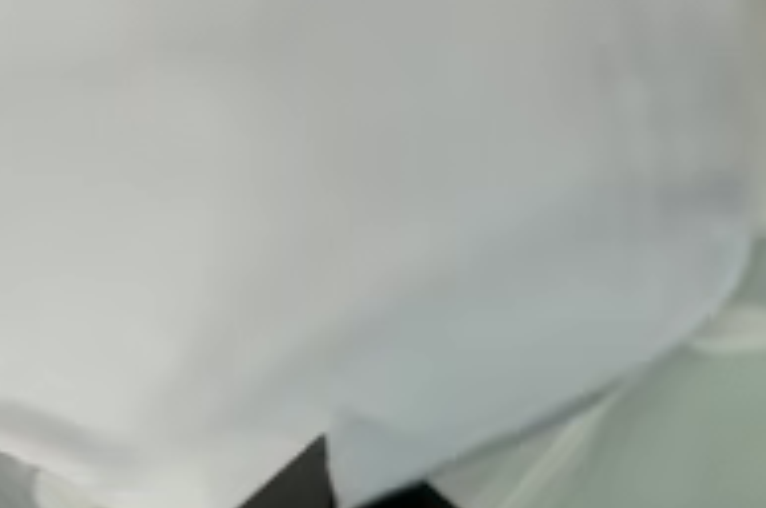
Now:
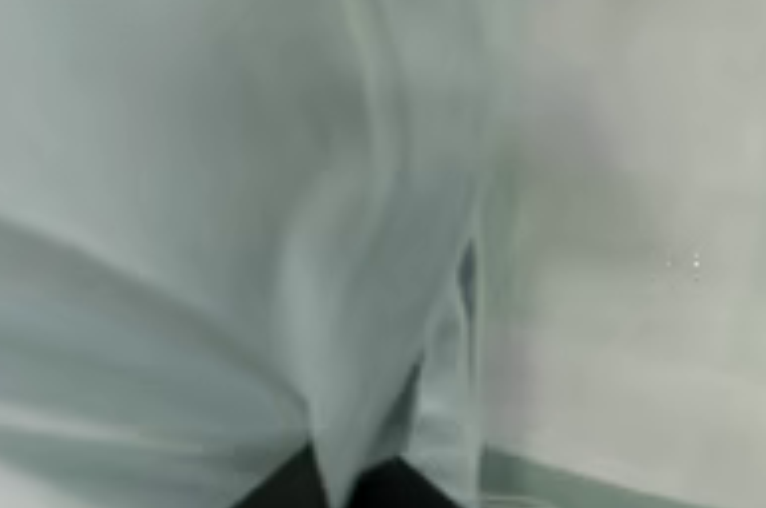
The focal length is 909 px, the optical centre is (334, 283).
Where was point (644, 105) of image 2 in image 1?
out of view
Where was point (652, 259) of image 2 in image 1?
out of view
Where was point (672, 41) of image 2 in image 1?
out of view
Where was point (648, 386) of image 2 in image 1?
out of view
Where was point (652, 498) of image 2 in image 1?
out of view
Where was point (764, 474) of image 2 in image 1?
out of view
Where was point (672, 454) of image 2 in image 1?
out of view
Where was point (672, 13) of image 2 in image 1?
out of view
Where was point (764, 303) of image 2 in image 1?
out of view
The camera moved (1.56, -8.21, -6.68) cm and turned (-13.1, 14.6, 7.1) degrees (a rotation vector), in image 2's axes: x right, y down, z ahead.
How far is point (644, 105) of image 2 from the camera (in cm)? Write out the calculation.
Match in image 1: out of view, so can't triangulate
Depth ≈ 14.4 cm
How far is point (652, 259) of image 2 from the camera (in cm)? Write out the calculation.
Match in image 1: out of view, so can't triangulate
Depth ≈ 16.4 cm
